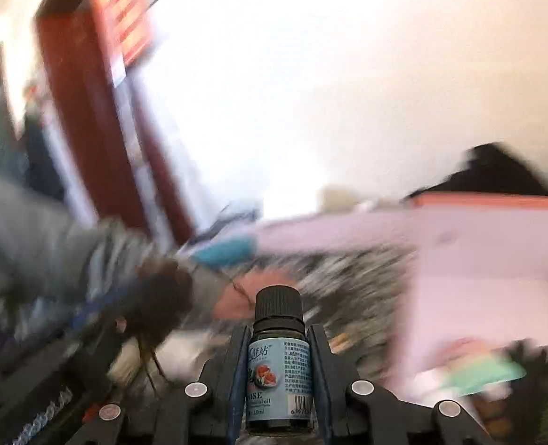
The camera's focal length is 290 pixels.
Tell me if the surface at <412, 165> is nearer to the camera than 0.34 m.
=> no
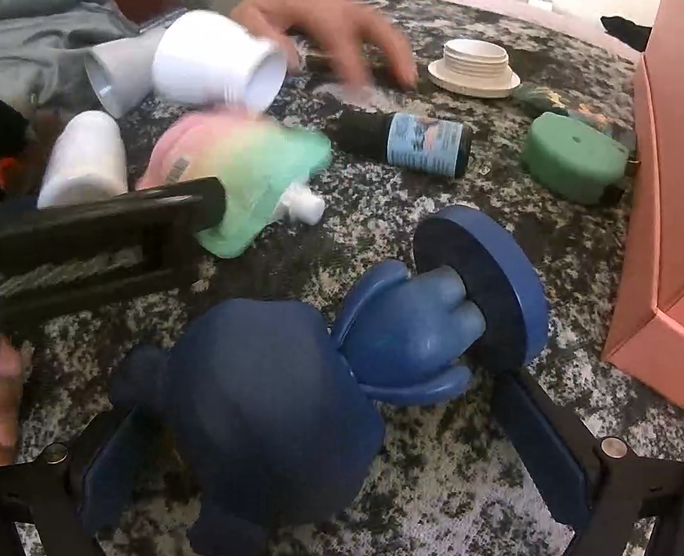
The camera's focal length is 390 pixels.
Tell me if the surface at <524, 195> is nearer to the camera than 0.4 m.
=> yes
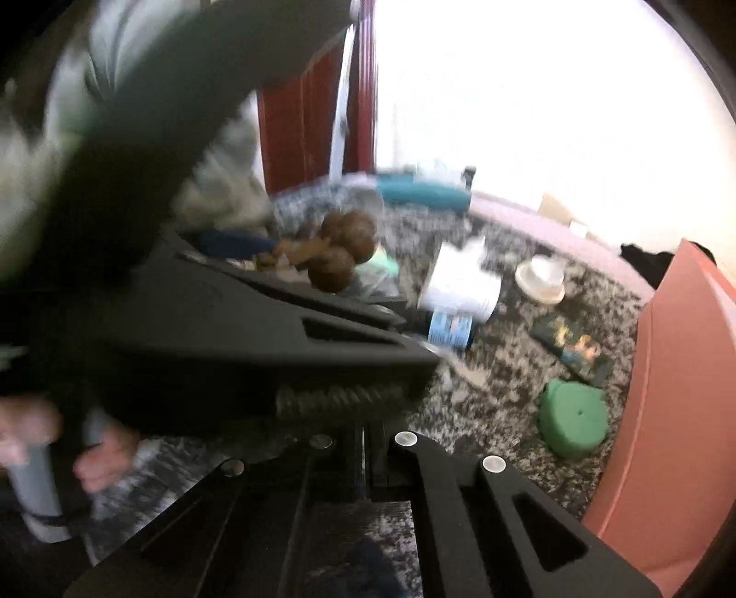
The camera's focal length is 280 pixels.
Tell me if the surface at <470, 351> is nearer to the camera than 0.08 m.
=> no
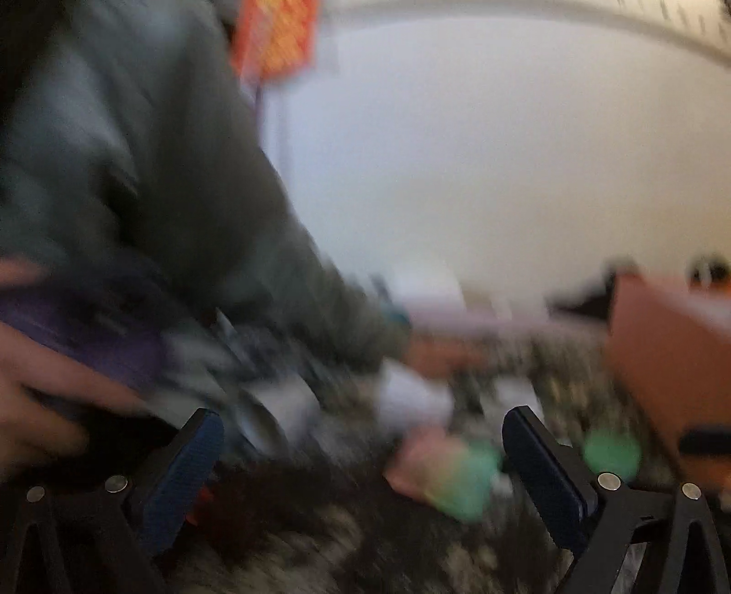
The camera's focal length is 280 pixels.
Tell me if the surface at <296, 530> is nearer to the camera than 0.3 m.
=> yes
